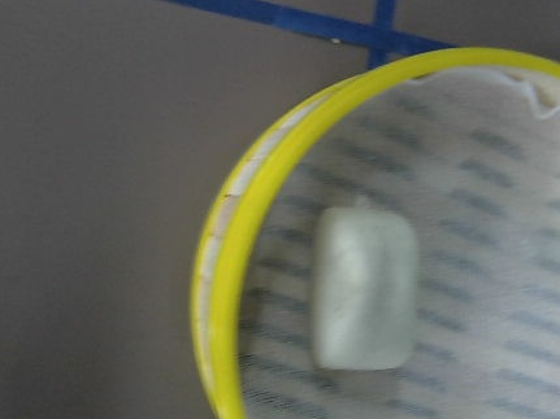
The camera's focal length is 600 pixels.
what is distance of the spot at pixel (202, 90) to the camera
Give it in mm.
263 mm

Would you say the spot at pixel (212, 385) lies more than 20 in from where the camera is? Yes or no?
no

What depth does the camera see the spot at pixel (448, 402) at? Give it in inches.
11.1 in

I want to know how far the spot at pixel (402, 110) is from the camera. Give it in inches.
10.2 in

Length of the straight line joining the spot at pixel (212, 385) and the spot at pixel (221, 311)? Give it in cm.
3.3 cm

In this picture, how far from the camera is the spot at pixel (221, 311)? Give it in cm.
20.5 cm

